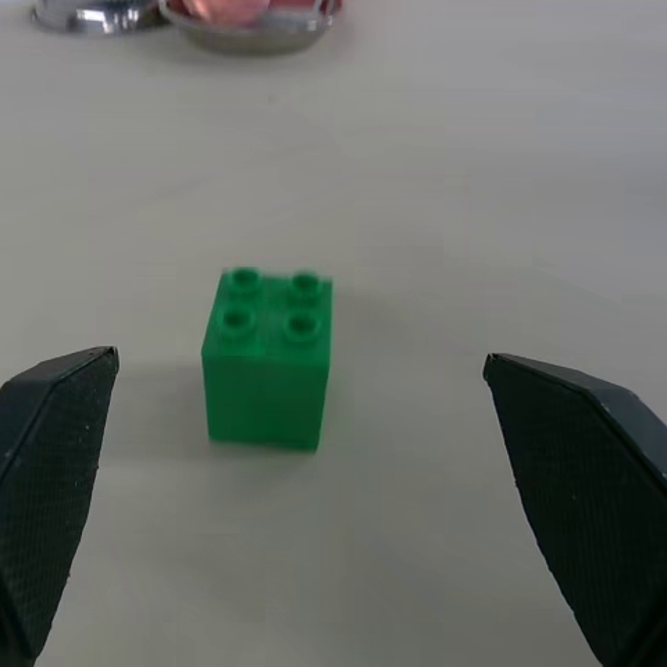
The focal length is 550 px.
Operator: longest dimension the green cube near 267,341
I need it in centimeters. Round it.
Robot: 5 cm.
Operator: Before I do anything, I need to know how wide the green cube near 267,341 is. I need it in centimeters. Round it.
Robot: 3 cm.
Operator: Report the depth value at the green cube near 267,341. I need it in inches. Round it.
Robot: 6 in.
